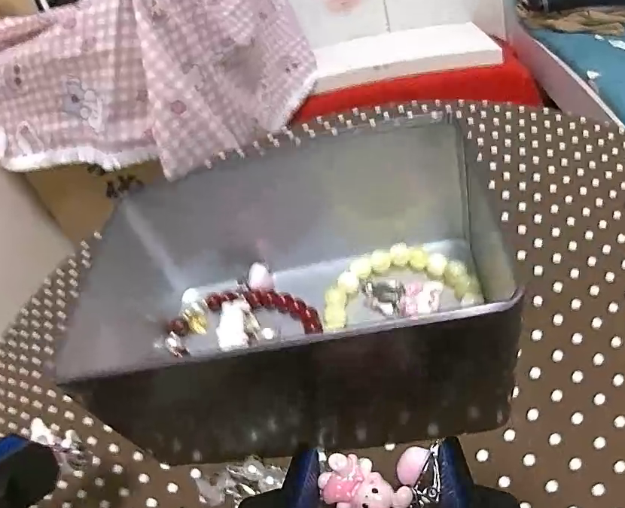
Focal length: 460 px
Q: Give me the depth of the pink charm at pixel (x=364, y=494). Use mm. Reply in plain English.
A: The depth of the pink charm at pixel (x=364, y=494) is 135 mm.
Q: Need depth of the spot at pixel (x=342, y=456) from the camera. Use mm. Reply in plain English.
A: The camera sees the spot at pixel (x=342, y=456) at a depth of 150 mm.
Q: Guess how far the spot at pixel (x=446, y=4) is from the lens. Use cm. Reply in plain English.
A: The z-distance from the camera to the spot at pixel (x=446, y=4) is 132.7 cm.
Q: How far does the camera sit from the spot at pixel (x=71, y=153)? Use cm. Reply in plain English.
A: The range from the camera to the spot at pixel (x=71, y=153) is 82.8 cm.
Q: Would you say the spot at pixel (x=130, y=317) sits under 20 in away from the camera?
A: yes
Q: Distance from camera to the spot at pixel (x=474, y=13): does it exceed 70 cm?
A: yes
